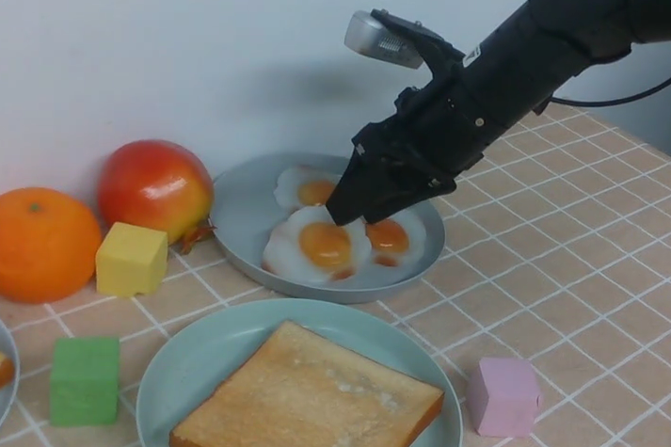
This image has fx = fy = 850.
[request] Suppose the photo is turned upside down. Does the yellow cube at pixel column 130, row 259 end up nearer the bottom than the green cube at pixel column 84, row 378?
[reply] Yes.
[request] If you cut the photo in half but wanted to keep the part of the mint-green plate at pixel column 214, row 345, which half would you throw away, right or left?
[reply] Right.
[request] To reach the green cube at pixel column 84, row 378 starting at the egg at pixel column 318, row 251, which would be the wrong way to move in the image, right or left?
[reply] Right.
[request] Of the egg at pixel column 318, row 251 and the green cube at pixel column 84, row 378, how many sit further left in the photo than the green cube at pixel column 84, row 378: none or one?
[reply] None.
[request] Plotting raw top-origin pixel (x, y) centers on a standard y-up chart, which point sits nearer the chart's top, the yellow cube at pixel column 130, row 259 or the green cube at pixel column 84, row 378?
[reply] The green cube.
